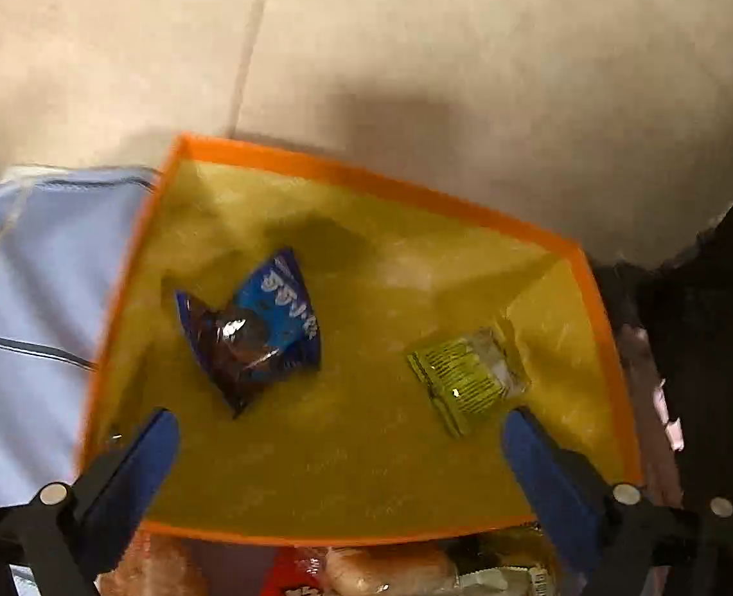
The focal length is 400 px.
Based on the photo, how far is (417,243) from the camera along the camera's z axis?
1.023ft

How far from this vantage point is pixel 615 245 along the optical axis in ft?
1.370

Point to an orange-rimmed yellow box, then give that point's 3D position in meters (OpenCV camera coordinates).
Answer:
(379, 475), at (0.010, 0.125, 0.260)

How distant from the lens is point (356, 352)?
1.027ft

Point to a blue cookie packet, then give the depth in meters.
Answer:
(256,335), 0.260 meters

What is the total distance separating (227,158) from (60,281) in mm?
168

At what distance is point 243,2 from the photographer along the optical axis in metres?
0.196

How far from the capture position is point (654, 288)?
0.359 m

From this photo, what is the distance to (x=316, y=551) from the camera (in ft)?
0.668

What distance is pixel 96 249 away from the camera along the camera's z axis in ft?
0.865

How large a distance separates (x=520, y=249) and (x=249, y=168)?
0.744 feet

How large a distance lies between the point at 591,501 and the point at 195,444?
0.732ft

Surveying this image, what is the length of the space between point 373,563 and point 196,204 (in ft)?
0.824

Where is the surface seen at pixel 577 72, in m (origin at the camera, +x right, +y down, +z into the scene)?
(0.168, -0.175, 0.240)

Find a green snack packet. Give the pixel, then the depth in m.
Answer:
(464, 376), 0.325 m

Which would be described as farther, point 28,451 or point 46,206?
point 46,206

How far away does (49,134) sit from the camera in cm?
25.0

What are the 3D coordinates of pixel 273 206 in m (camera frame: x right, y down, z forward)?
(-0.064, -0.065, 0.268)

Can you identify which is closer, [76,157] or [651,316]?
[76,157]
